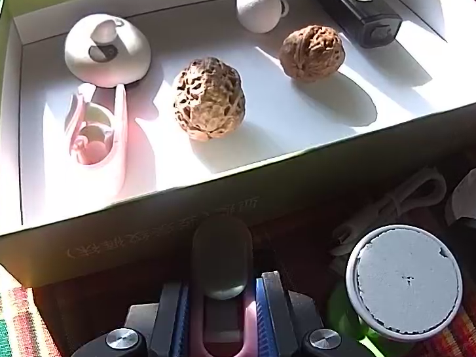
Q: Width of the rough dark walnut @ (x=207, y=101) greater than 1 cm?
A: yes
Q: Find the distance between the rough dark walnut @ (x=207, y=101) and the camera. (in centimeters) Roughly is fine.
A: 14 cm
